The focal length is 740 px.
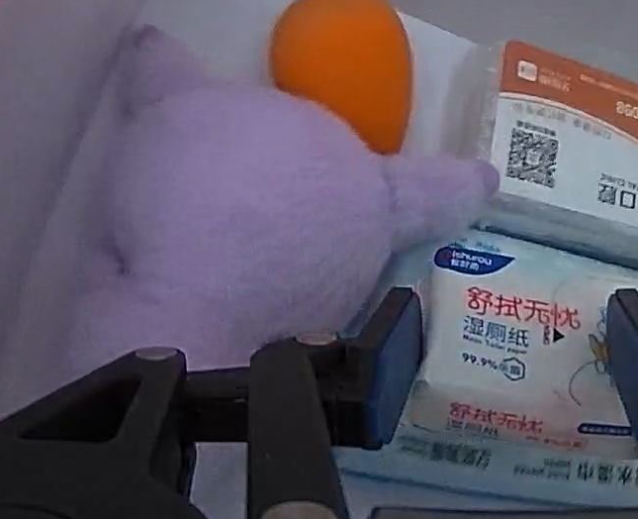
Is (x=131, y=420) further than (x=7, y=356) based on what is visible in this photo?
No

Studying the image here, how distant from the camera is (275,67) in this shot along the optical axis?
0.193m

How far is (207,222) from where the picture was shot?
6.59 inches

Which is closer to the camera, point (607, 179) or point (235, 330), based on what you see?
point (235, 330)

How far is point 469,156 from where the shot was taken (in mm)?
198

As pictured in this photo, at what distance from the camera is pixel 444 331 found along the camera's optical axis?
0.612ft

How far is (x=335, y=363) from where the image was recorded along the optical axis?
0.111 m

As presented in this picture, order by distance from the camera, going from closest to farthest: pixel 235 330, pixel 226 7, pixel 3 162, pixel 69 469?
pixel 69 469 < pixel 3 162 < pixel 235 330 < pixel 226 7

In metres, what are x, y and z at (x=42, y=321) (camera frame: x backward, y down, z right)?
(-0.185, 0.018, -0.073)

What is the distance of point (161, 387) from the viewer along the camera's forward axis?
9.3 cm

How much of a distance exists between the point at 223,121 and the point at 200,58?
44 mm

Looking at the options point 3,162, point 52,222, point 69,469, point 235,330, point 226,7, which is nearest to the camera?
point 69,469

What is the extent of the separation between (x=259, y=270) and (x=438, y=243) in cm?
5.1

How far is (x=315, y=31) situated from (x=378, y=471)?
0.115 metres

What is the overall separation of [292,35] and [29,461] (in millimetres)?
140

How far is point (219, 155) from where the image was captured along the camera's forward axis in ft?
0.559

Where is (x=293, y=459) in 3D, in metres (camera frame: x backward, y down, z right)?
(-0.079, 0.022, -0.004)

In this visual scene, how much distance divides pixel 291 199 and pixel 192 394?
0.256 feet

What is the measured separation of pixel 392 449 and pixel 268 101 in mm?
92

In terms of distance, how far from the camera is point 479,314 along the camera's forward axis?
7.37 inches

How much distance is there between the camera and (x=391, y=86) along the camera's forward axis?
19.1 cm

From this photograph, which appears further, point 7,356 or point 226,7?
point 226,7

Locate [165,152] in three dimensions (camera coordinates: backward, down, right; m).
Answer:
(-0.173, -0.024, -0.037)
